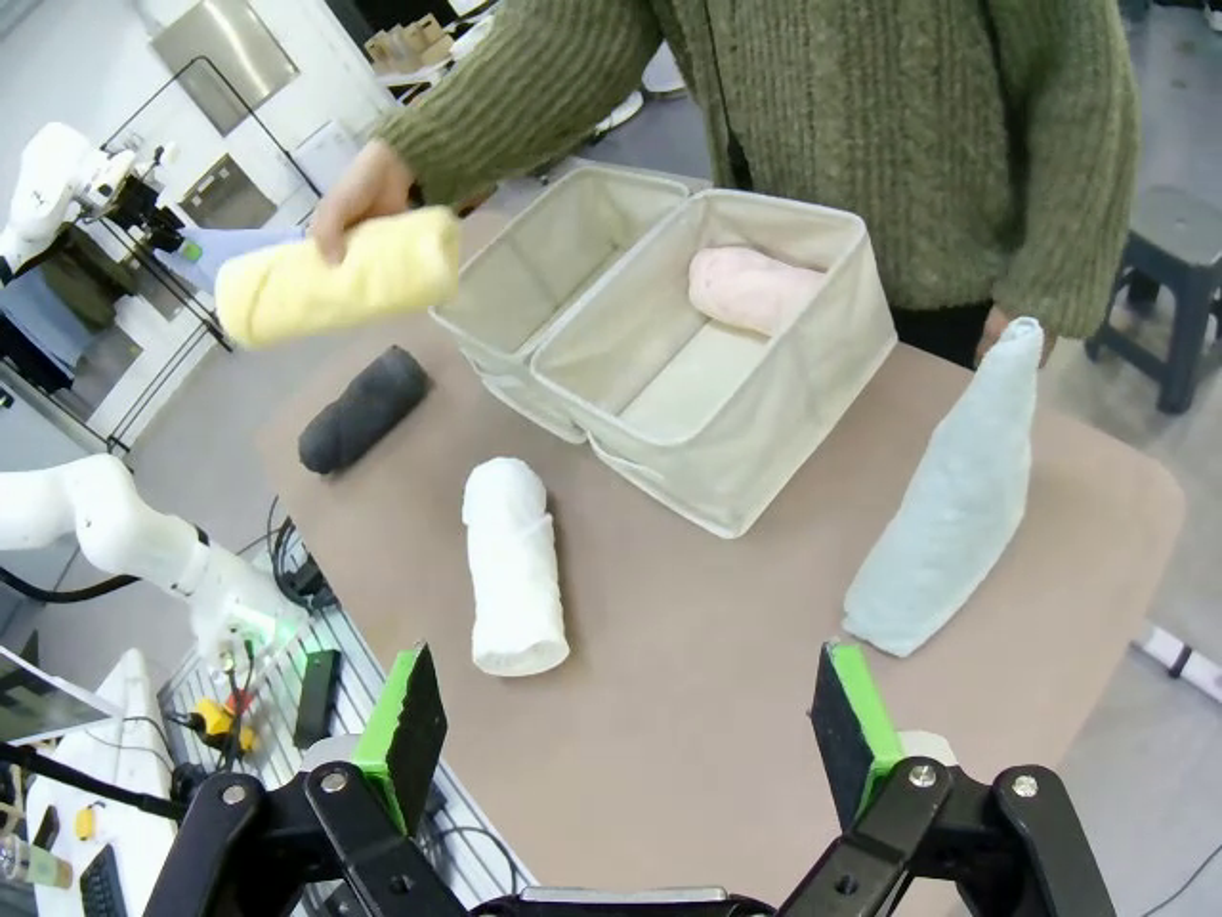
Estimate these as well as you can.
Q: Edge to edge, how wide is the white roll near 518,591, in m? Roughly is fine. Number only.
A: 0.08
Q: How far off is the cone near 949,501 from whoever took this picture, in m? Roughly is fine. Number only.
A: 0.43
Q: What is the Euclidean distance between the cone near 949,501 and the white roll near 518,591, in m? Roughly is fine. Number only.
A: 0.36
